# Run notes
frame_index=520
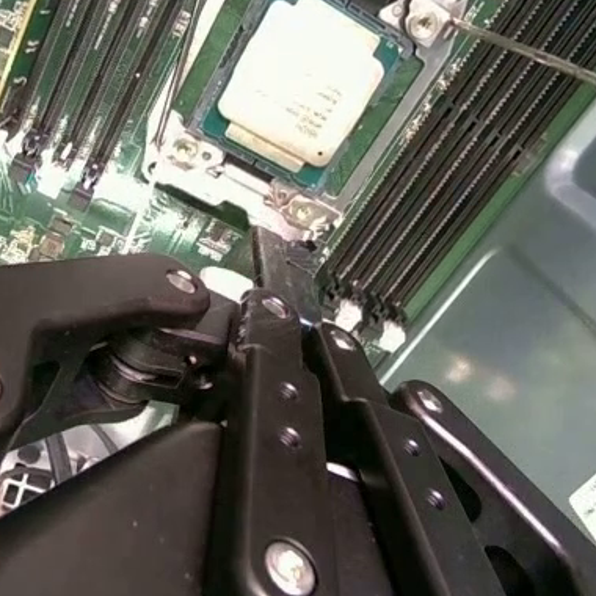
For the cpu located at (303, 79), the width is 4 centimeters.
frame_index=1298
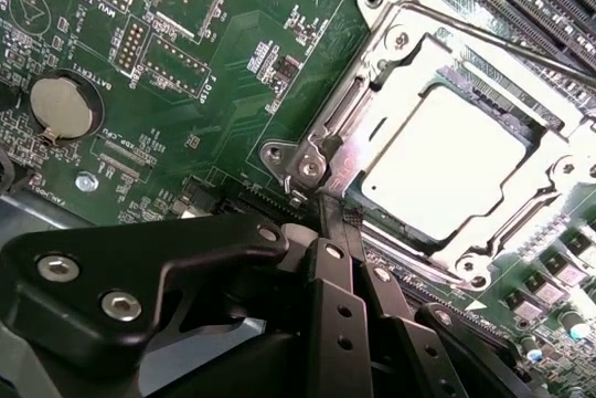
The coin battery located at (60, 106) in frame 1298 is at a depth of 14 centimeters.
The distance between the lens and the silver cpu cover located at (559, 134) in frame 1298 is 14 centimeters.
